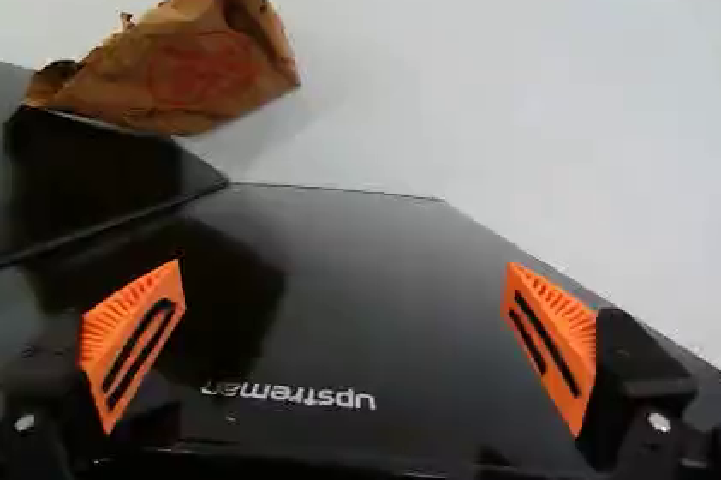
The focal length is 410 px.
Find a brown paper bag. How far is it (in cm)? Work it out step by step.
Pixel: (187, 67)
Endpoints: (77, 114), (275, 11)
Apparent size = √((275 - 77)² + (114 - 11)²) = 223 px
Real size ≈ 34.8 cm
Distance from the camera = focal length × real size / apparent size = 410 × 34.8 / 223 = 64.0 cm
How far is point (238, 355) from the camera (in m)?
0.21
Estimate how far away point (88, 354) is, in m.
0.12
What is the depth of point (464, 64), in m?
0.89
